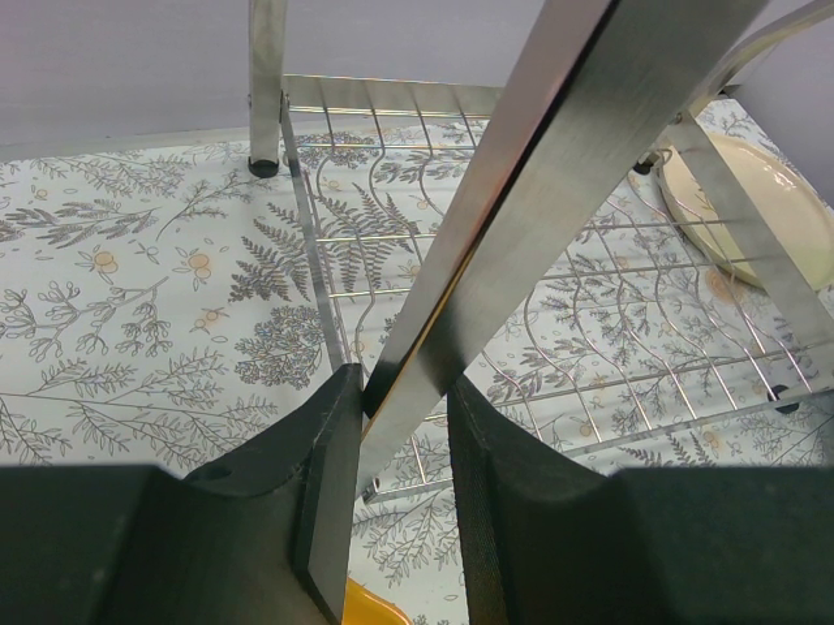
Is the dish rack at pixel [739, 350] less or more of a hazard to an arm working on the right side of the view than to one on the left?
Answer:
more
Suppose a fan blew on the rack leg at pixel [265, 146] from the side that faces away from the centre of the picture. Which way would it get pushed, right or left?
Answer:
right
